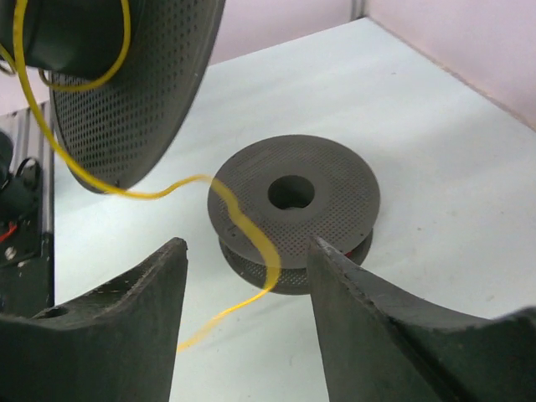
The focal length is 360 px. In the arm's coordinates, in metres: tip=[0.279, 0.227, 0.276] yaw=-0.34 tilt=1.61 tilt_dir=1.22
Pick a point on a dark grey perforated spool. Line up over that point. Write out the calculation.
Dark grey perforated spool: at (117, 121)
Spot straight below the gripper: (277, 400)
Error right in the image ≈ -0.054 m
Error up in the image ≈ 0.047 m
Image right, in the arm's axes = (cos(yaw), sin(yaw)) = (cos(-0.34), sin(-0.34)) = (0.943, -0.333)
Image up, in the arm's axes = (-sin(yaw), cos(yaw)) = (0.333, 0.943)
Move = error right · image right + error up · image up = -0.054 · (0.943, -0.333) + 0.047 · (0.333, 0.943) = (-0.035, 0.062) m
Target = tip + move = (0.279, 0.227) + (-0.035, 0.062) = (0.244, 0.289) m
Distance to move = √((-0.035)² + 0.062²) = 0.071 m
Lined up to begin with (within 0.02 m)? 0.071 ≥ 0.02, so no
